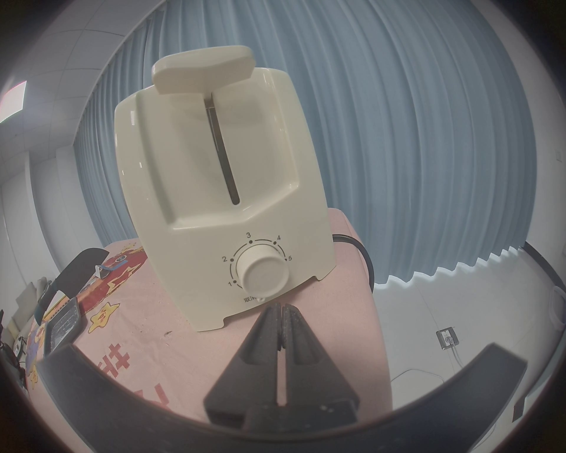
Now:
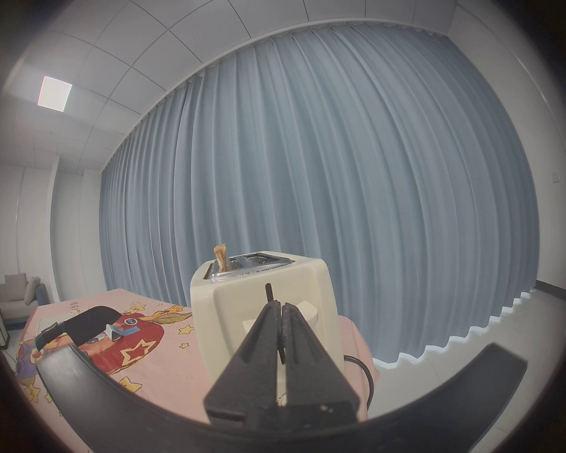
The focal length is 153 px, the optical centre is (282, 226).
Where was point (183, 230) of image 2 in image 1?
hidden
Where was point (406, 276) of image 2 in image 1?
[398, 195]
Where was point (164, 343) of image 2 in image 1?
[147, 261]
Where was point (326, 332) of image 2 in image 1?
[301, 151]
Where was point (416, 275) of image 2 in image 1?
[408, 195]
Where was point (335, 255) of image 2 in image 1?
[325, 169]
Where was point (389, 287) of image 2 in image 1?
[381, 206]
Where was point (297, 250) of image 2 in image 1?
hidden
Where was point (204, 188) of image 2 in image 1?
hidden
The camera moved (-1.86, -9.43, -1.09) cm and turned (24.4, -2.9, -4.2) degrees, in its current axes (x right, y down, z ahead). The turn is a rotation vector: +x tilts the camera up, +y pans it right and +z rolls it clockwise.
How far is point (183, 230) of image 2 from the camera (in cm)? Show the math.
Same point in image 1: hidden, so can't triangulate
Depth ≈ 102.1 cm
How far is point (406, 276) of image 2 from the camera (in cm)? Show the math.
Same point in image 1: (398, 195)
Lens distortion: too large to triangulate
Depth ≈ 64.4 cm
